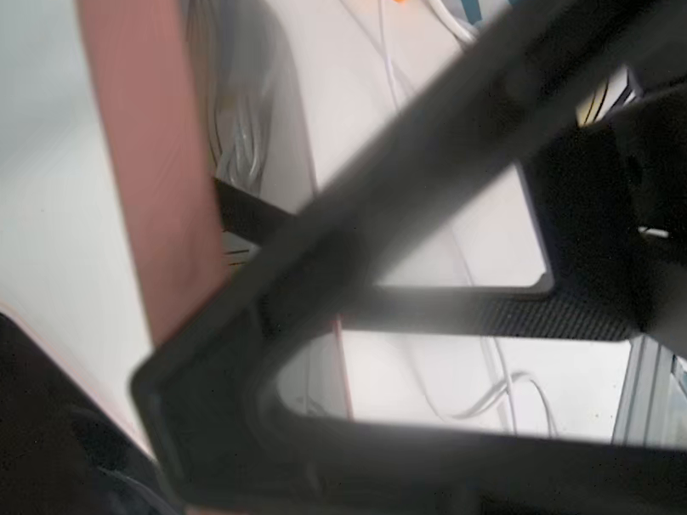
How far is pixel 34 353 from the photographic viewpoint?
19.0 centimetres

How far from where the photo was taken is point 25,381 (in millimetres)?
186

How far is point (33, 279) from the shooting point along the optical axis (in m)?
0.20

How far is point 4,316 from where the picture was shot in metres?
0.19

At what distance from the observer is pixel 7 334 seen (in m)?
0.19

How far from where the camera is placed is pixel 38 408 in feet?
0.61

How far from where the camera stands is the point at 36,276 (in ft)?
0.67

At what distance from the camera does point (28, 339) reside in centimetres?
19.0

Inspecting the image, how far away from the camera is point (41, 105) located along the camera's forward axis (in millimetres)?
223
